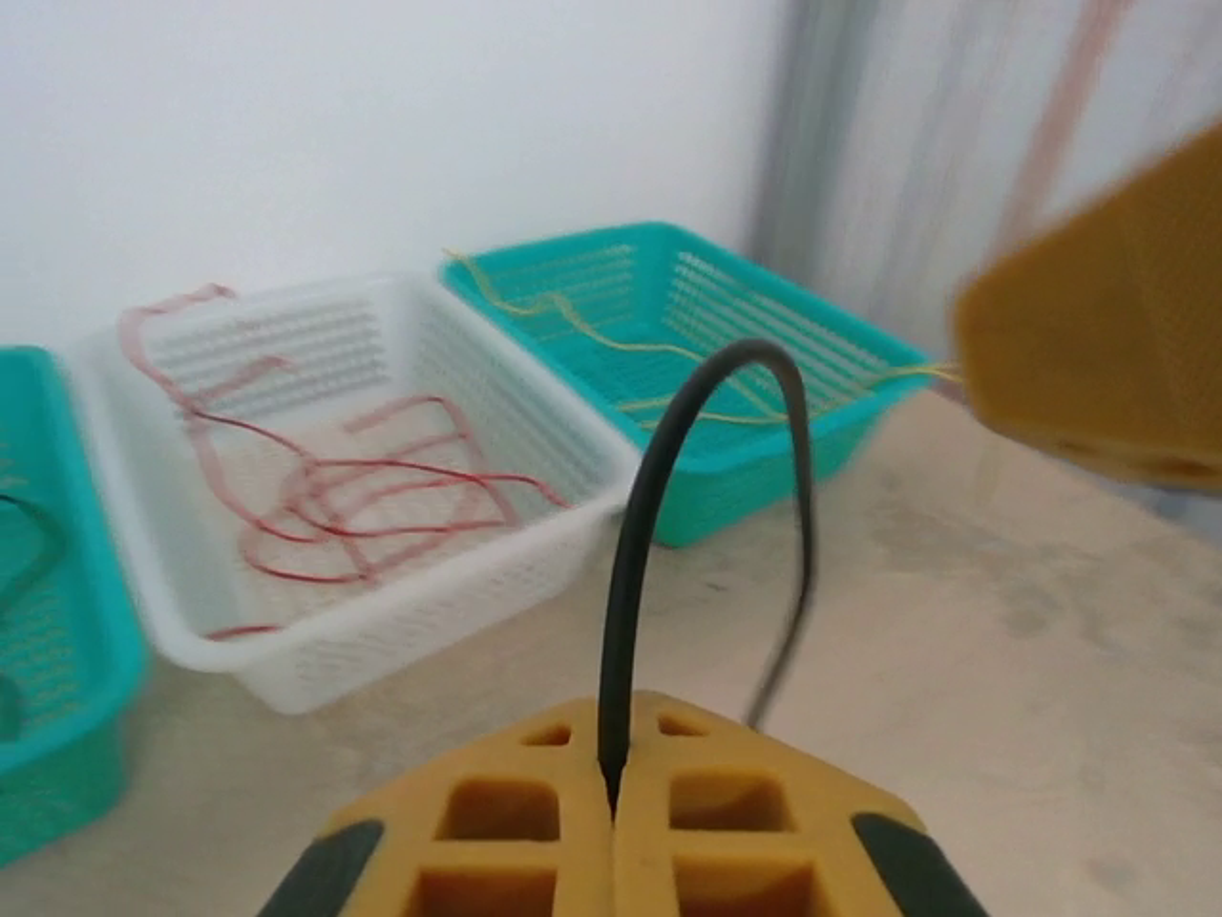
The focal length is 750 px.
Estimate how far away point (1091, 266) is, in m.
0.078
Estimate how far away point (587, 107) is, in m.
0.726
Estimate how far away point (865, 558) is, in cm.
53.8
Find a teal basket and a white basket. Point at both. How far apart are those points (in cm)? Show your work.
Teal basket: pixel (69, 635), depth ≈ 43.7 cm
White basket: pixel (371, 342), depth ≈ 63.6 cm
Offset across the image ≈ 23.5 cm
Depth offset = 63.6 − 43.7 = 19.9 cm
Straight-line distance = √(offset across the image² + depth offset²) = √(23.5² + 19.9²) = 30.8 cm
